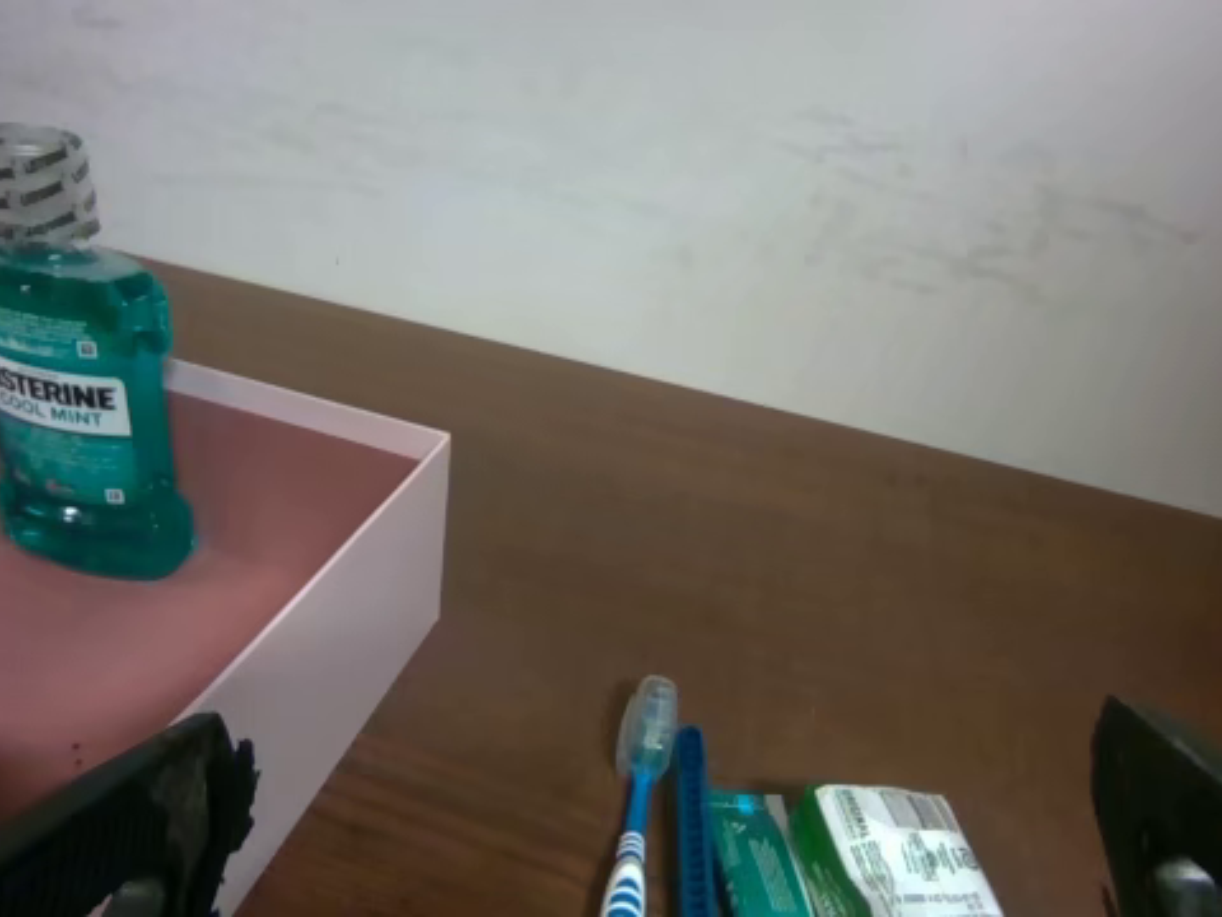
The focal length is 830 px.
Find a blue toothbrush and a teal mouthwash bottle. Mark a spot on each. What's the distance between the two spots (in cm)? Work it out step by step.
Blue toothbrush: at (650, 711), depth ~ 31.0 cm
Teal mouthwash bottle: at (57, 301), depth ~ 28.4 cm
Gap in the image plane ~ 25.5 cm
Depth gap = 31.0 - 28.4 = 2.6 cm
Straight-line distance = sqrt(gap in the image plane**2 + depth gap**2) = sqrt(25.5**2 + 2.6**2) = 25.6 cm
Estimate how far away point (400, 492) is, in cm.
28.0
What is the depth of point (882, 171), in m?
0.540
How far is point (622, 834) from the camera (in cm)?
28.6
